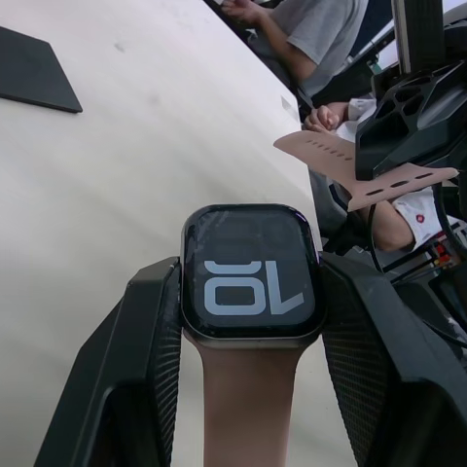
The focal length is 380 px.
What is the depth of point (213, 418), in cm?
9.1
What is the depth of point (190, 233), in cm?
10.0
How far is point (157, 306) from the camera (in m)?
0.072
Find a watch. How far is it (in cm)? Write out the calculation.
Position in the image: (253, 311)
Edge pixels: (188, 335), (318, 335)
Apparent size = 318 - 188 = 130 px
Real size: about 2.9 cm
Depth = focal length * real size / apparent size = 380 * 2.9 / 130 = 8.5 cm
